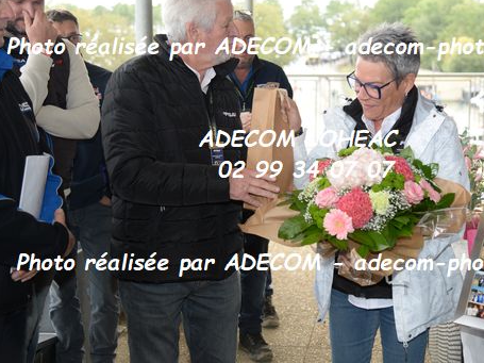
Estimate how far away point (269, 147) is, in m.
2.277
